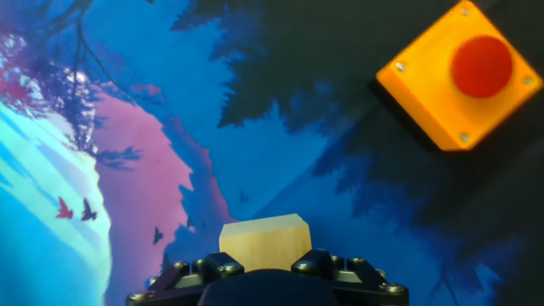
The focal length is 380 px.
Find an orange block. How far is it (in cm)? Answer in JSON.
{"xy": [460, 79], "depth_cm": 23.8}
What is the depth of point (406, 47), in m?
0.32
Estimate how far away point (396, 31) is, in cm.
32.3
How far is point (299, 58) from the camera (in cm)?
32.1
